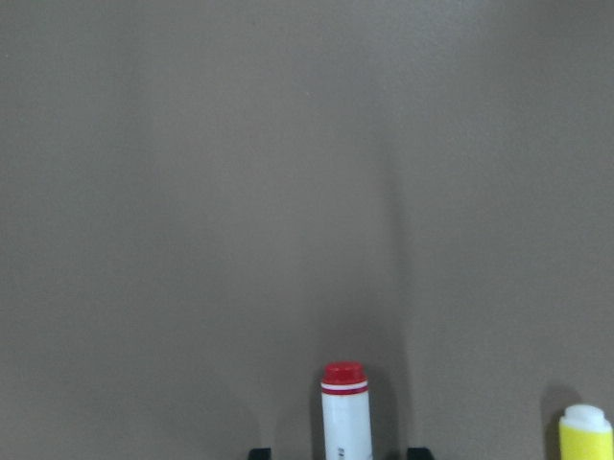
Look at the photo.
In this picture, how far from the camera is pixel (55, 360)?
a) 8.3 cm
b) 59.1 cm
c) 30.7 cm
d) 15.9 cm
d) 15.9 cm
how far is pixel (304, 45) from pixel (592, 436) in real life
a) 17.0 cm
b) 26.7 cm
a) 17.0 cm
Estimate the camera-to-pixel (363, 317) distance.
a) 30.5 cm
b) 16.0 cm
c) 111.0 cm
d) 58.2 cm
b) 16.0 cm
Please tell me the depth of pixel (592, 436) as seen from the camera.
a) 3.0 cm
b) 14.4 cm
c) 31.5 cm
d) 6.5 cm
b) 14.4 cm
